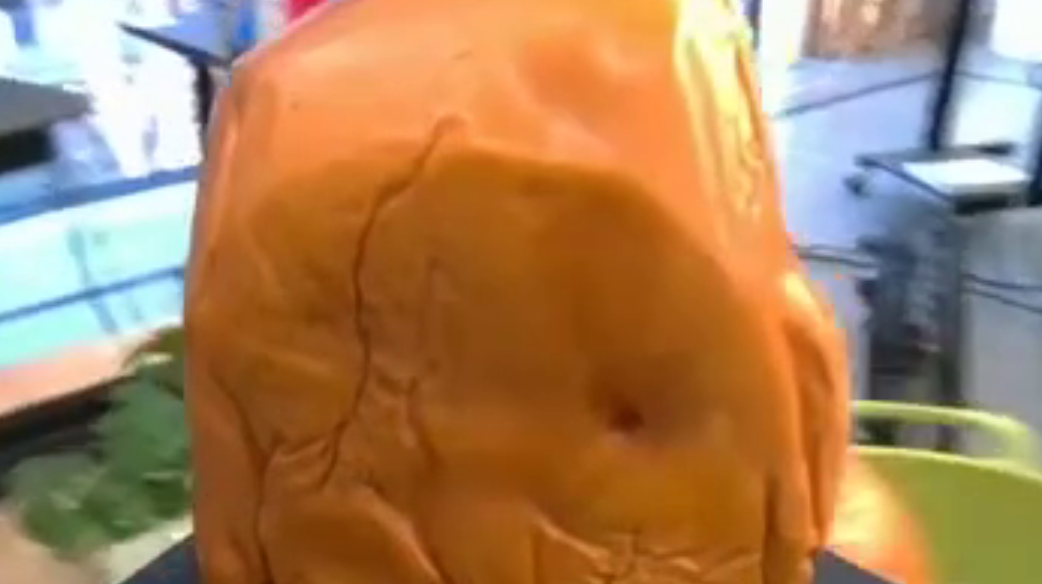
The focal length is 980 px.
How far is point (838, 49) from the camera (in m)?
4.954
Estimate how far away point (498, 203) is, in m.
0.065
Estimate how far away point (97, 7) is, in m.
3.434
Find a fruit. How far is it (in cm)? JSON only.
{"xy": [519, 350], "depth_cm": 6.7}
